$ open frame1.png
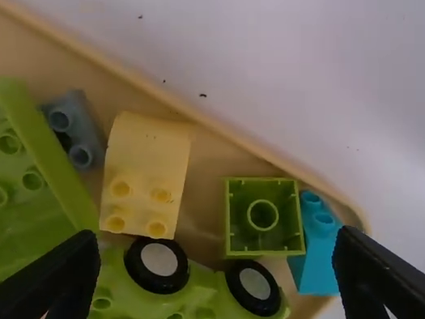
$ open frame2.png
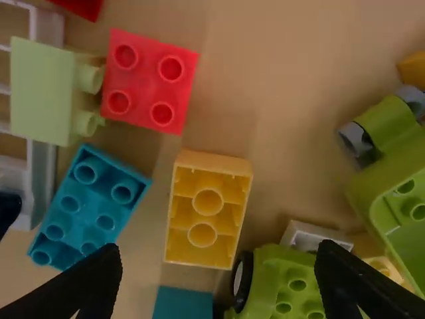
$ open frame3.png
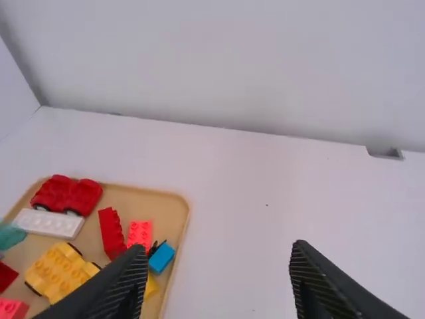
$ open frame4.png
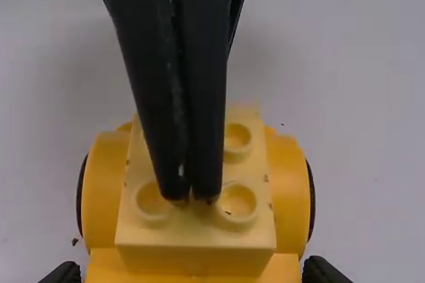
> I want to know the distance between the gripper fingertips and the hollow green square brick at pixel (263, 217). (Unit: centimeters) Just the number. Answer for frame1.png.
4.9
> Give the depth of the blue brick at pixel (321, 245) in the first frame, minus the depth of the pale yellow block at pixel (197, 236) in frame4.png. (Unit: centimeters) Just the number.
5.7
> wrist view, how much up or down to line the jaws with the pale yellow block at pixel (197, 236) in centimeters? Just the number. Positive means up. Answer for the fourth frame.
2.8
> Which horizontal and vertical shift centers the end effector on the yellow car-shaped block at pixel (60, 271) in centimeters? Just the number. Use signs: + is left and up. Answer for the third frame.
18.9, -18.1
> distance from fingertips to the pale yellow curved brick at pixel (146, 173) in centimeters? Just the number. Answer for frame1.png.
4.3
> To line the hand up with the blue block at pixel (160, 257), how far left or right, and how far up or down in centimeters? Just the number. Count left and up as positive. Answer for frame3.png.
7.2, -17.6
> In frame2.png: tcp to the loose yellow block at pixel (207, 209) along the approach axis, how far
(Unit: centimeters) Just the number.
2.2
